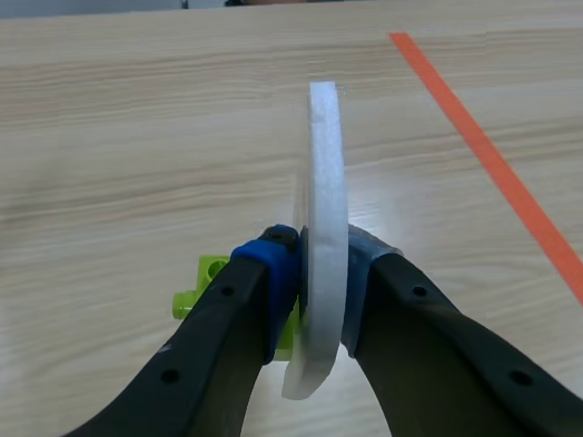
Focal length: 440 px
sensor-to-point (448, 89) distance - 0.340m
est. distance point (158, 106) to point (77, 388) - 0.192m
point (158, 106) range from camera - 0.305m
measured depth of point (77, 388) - 0.194m
